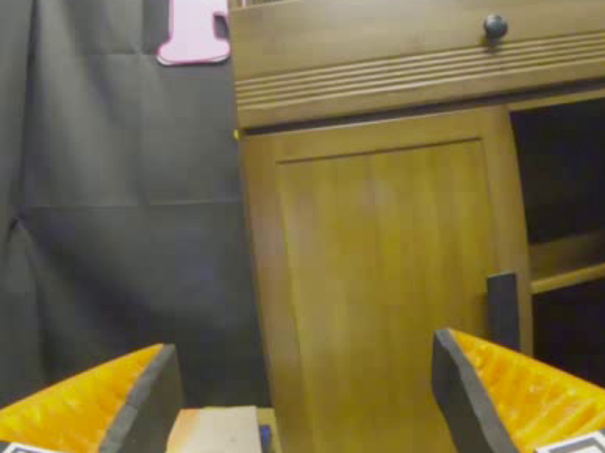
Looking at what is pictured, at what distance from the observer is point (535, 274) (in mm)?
550

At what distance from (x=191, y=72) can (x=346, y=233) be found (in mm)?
821

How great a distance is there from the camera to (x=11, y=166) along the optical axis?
101.5 centimetres

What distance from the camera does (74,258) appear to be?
1.082m

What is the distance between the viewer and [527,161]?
82.5 centimetres

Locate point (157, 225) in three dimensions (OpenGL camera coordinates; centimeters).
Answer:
(-33.0, -0.8, -111.7)

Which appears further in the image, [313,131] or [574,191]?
[574,191]

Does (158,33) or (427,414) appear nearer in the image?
(427,414)

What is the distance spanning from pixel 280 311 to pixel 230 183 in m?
0.651

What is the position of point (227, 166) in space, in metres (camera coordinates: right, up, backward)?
(-0.173, 0.155, -1.139)

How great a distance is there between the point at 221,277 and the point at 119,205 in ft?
0.975

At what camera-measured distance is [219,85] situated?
3.778 ft

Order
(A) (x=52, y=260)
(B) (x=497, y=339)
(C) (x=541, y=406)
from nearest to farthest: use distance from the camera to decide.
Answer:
(C) (x=541, y=406) → (B) (x=497, y=339) → (A) (x=52, y=260)

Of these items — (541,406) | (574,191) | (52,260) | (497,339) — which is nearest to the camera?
(541,406)

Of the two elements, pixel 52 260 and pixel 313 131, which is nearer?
pixel 313 131

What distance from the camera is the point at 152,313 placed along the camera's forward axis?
3.669ft

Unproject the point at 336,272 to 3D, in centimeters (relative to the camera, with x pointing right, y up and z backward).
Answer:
(3.6, -5.7, -53.2)

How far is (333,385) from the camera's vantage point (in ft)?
1.750

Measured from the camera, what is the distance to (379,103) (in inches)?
20.17

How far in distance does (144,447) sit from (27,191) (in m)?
1.129

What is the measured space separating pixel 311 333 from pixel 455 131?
0.289 m

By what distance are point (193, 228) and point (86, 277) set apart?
286 mm

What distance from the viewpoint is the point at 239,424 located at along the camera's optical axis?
0.821 metres
